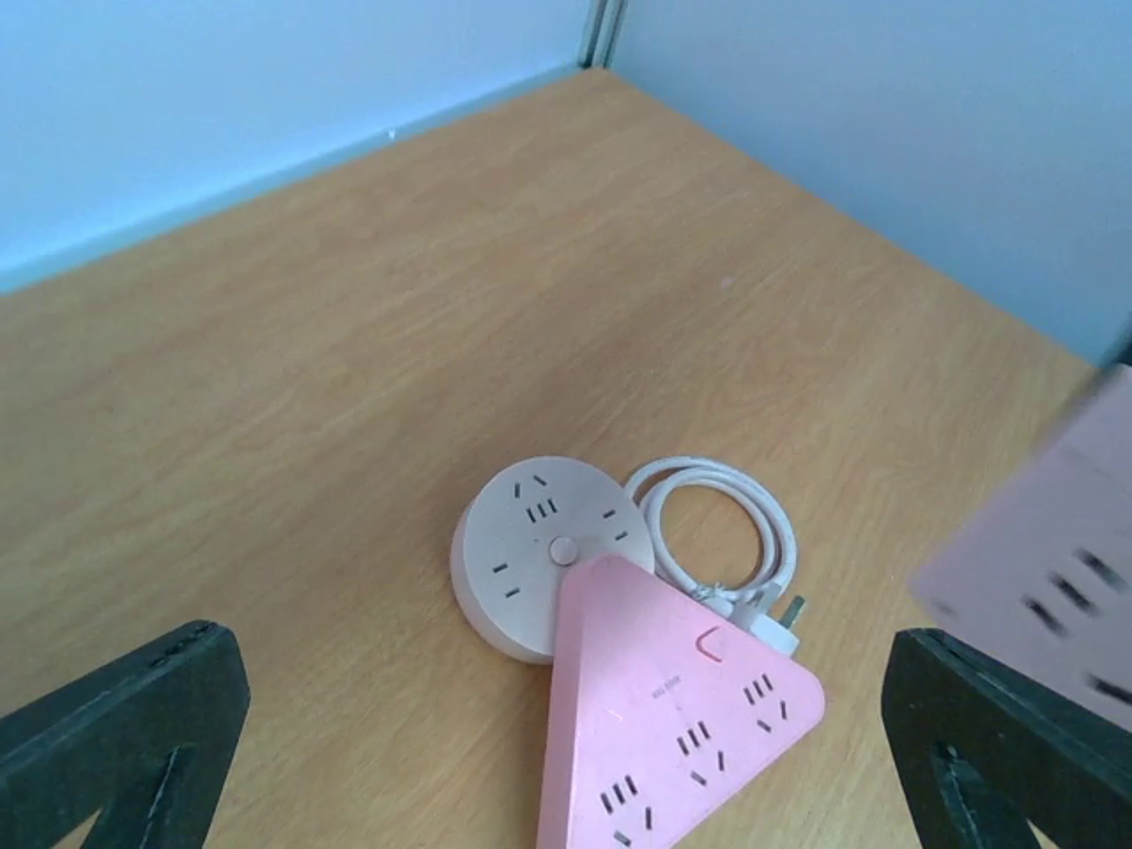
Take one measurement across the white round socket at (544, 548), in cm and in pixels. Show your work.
Physical size ≈ 10.3 cm
Endpoints: (467, 617), (618, 484)
Apparent size = √((618 - 467)² + (617 - 484)²) = 201 px
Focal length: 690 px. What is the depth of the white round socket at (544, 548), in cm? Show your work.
Distance from the camera = focal length × physical size / apparent size = 690 × 10.3 / 201 = 35.4 cm
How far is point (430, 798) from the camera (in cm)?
29.7
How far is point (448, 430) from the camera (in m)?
0.417
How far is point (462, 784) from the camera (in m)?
0.303
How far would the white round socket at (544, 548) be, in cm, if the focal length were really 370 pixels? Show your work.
Distance from the camera = focal length × physical size / apparent size = 370 × 10.3 / 201 = 19.0 cm
